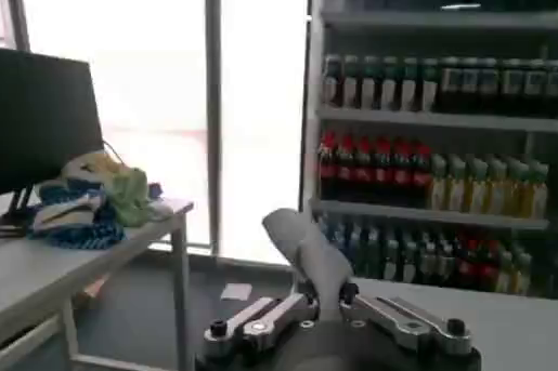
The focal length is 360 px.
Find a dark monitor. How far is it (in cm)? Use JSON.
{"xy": [27, 117], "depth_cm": 87.5}
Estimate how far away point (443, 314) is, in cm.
58.2
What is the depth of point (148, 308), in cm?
187.3
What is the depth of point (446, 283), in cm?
142.4
